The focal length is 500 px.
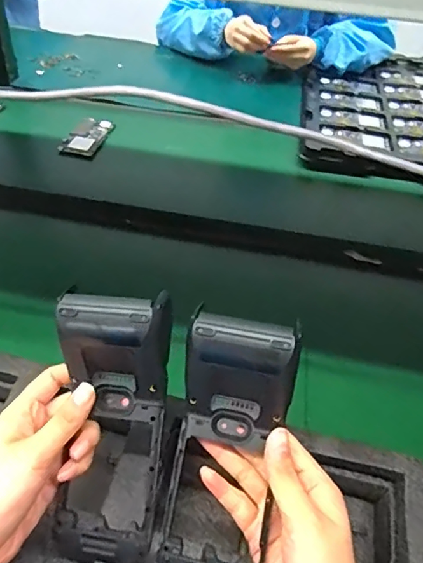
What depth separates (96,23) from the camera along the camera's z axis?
193.7 cm

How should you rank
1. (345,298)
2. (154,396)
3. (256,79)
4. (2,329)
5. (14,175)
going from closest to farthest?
(154,396)
(2,329)
(345,298)
(14,175)
(256,79)

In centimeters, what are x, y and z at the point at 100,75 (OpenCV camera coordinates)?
(-24.6, -45.8, 107.9)

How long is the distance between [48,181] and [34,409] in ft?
2.588

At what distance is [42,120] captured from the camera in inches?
38.34

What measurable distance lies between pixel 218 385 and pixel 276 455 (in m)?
0.059

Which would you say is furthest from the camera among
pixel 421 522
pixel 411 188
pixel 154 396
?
pixel 411 188

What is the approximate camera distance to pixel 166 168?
104.5 centimetres

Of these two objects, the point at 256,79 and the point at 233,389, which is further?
the point at 256,79

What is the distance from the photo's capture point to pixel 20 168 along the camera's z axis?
102.4 cm

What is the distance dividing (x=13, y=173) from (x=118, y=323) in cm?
82.8

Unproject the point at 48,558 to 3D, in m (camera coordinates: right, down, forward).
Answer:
(-0.126, 0.215, 0.390)

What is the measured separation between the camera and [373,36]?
1158 millimetres

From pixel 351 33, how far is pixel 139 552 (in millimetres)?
1103

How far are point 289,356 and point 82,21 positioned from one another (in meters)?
1.977

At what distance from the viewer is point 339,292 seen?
783mm

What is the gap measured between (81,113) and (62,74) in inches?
5.38

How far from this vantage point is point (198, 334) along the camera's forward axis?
13.04 inches

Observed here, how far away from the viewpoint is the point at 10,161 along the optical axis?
1.003 metres

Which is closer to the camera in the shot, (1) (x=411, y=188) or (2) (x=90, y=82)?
(1) (x=411, y=188)

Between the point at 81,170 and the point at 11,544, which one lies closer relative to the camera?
the point at 11,544

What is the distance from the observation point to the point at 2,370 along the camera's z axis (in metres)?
0.458

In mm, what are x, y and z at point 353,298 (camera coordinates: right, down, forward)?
(217, 25, 779)
